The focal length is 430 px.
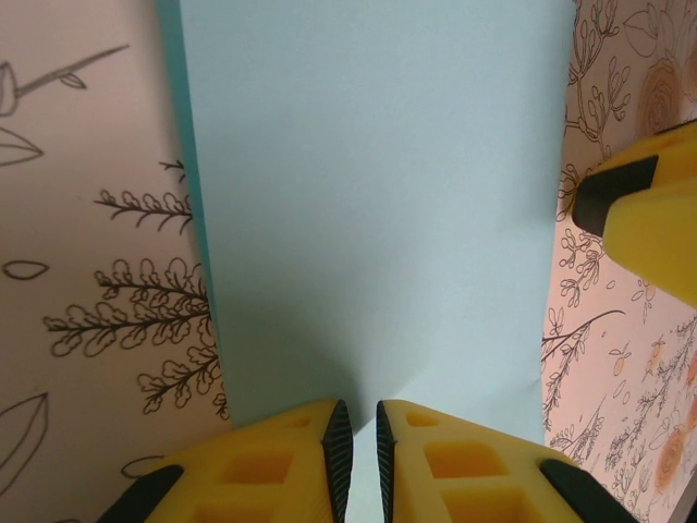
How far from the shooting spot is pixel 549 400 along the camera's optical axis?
5.83 inches

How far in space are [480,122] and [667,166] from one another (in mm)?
61

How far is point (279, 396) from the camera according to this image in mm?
83

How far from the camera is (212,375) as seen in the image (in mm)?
75

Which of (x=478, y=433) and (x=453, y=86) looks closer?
(x=478, y=433)

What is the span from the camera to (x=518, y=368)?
0.430ft

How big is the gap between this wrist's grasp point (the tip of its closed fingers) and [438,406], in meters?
0.028

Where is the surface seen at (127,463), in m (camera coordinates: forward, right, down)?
(0.069, -0.037, 0.033)

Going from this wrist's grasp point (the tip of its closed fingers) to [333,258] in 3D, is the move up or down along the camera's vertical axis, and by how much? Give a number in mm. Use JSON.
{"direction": "up", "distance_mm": 35}

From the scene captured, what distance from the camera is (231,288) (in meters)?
0.073

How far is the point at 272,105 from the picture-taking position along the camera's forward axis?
7.2 cm

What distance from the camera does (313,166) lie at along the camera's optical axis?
0.256 ft

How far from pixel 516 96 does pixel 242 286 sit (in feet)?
0.277

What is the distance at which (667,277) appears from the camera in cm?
9.5

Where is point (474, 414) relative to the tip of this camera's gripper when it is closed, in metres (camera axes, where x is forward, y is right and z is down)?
(0.028, 0.033, 0.009)

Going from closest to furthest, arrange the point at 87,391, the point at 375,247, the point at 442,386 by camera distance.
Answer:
the point at 87,391 → the point at 375,247 → the point at 442,386

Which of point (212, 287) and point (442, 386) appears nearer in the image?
point (212, 287)

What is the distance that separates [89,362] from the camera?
0.207 ft

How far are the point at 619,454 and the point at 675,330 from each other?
70 millimetres

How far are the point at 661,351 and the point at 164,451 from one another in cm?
22.9

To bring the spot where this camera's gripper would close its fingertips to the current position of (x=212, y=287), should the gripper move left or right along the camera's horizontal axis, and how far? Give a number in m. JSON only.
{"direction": "left", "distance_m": 0.025}

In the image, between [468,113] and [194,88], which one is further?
[468,113]

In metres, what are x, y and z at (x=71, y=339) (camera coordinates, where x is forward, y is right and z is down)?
(0.061, -0.041, 0.011)

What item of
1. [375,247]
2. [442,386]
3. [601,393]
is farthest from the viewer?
[601,393]

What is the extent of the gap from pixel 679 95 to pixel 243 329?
0.194m

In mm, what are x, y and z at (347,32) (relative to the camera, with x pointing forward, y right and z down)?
(77, -1, -42)

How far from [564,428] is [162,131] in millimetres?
167
